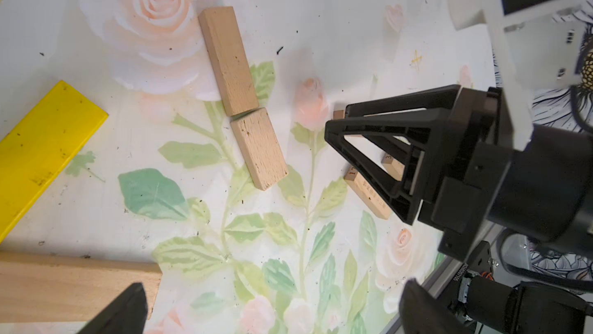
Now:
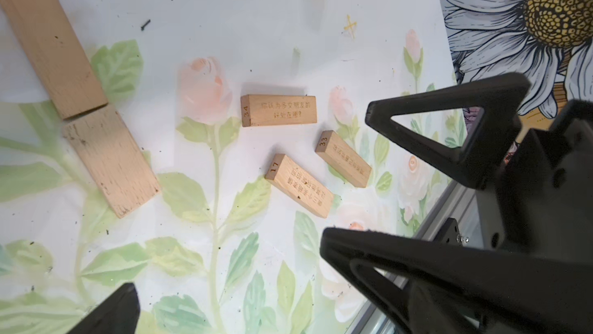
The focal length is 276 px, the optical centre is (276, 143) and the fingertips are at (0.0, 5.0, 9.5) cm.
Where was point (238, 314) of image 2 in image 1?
[315, 286]
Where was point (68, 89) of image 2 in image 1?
[238, 94]
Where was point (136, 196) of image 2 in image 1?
[274, 176]
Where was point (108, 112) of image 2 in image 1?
[262, 113]
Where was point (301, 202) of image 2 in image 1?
[368, 203]
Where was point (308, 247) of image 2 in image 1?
[369, 242]
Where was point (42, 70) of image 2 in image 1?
[227, 79]
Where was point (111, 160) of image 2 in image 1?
[262, 147]
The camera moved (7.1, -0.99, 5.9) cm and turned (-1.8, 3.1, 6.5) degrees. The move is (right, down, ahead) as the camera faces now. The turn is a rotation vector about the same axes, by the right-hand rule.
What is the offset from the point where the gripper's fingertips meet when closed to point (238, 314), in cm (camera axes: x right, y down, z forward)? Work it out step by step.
In image 1: (315, 286)
Lens distortion: small
Corrected for the turn = (315, 286) rotated by (1.8, -3.1, -6.5) degrees = (314, 270)
Shift in x = 314 - 238 = 76 px
Pixels from centre = 314 - 276 = 38 px
Depth = (focal length * move right - pixels from centre * move ahead) / shift = (276 * 7.1 - 38 * 5.9) / 76 = (1959.6 - 224.2) / 76 = 1735.4 / 76 = 22.8 cm
Right of the camera ≈ -3.2 cm
Down from the camera ≈ 13.3 cm
Offset = (right, down, depth) - fingertips = (-3.2, 13.3, 22.8) - (0.0, 5.0, 9.5) = (-3.2, 8.3, 13.3) cm
Between the fingers? no
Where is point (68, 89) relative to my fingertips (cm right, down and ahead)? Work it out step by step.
In image 1: (238, 94)
Lens distortion: small
Corrected for the turn = (238, 94) rotated by (1.8, -3.1, -6.5) degrees = (217, 90)
Shift in x = 217 - 68 = 149 px
Pixels from centre = 217 - 276 = -59 px
Depth = (focal length * move right - pixels from centre * move ahead) / shift = (276 * 7.1 - (-59) * 5.9) / 149 = (1959.6 - (-348.1)) / 149 = 2307.7 / 149 = 15.5 cm
Right of the camera ≈ -11.7 cm
Down from the camera ≈ -2.8 cm
Offset = (right, down, depth) - fingertips = (-11.7, -2.8, 15.5) - (0.0, 5.0, 9.5) = (-11.7, -7.8, 6.0) cm
Between the fingers? no
